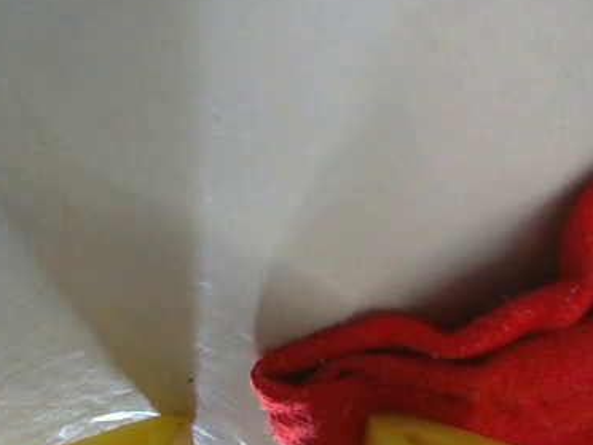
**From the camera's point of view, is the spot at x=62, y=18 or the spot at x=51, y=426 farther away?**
The spot at x=51, y=426

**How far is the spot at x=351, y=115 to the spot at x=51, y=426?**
5.8cm

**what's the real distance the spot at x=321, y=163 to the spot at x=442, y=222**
1.9cm

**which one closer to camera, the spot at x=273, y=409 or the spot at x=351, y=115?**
The spot at x=351, y=115

